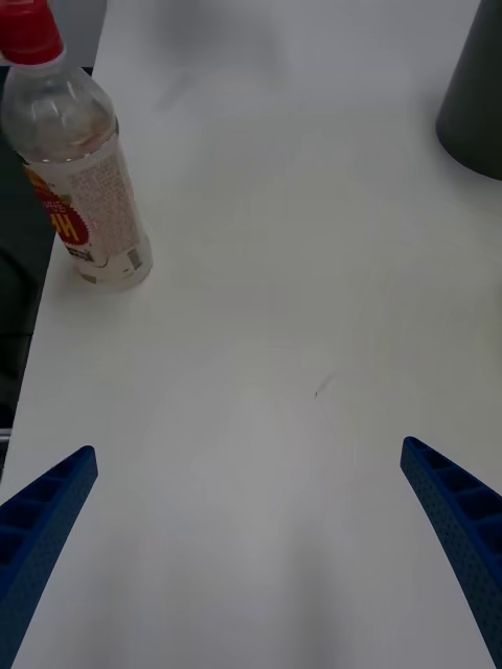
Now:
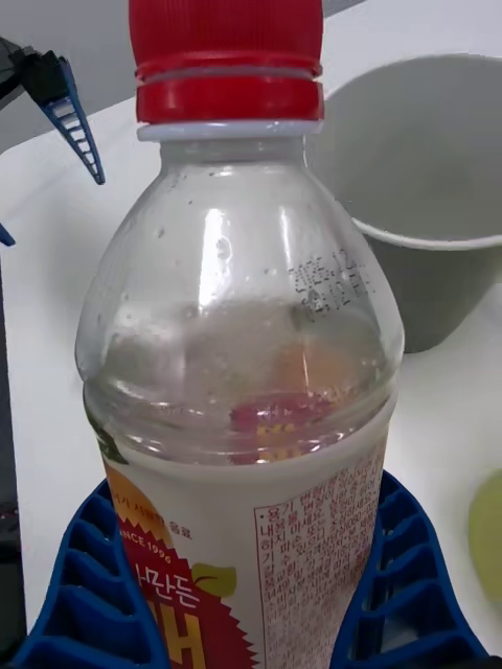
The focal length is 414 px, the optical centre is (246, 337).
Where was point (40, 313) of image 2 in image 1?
[147, 45]
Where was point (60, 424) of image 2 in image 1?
[142, 126]
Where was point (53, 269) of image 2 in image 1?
[171, 19]
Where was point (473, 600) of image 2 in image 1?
out of view
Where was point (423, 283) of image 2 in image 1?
out of view
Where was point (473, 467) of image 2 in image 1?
out of view
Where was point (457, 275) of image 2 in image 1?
out of view
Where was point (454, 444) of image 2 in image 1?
out of view
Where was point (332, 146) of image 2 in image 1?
out of view
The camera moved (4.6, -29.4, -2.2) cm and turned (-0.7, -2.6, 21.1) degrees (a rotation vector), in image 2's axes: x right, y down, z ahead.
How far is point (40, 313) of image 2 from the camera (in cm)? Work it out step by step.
Same point in image 1: (147, 45)
Lens distortion: too large to triangulate
Depth ≈ 56.9 cm
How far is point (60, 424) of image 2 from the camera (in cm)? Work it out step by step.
Same point in image 1: (142, 126)
Lens distortion: small
Corrected for the turn = (142, 126) rotated by (0.7, 2.6, -21.1) degrees = (92, 171)
Shift in y = 171 - 424 = -253 px
Pixels from centre = 171 - 337 = -166 px
Depth = (focal length · move down - pixels from centre · move ahead) / shift = (414 · (-29.4) - (-166) · (-2.2)) / (-253) = (-12171.6 - 365.2) / (-253) = -12536.8 / (-253) = 49.6 cm
